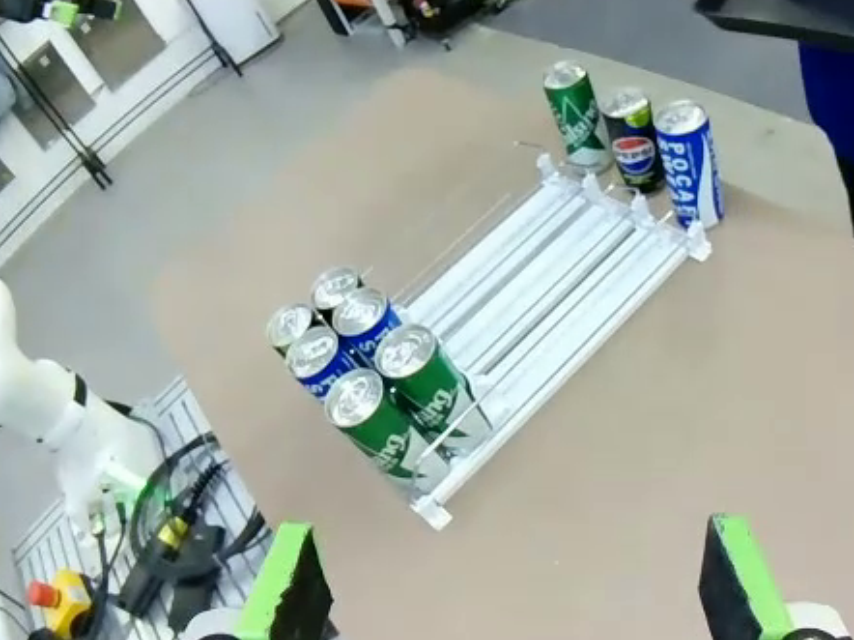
Question: If the camera pans right, does the Pepsi can @ (628, 111) leave the frame earlier or later than whatever is at the centre right now?
a. earlier
b. later
Answer: b

Question: From the camera's view, the green can @ (431, 387) is not on which side of the Pepsi can @ (628, 111): left or right?
a. left
b. right
Answer: b

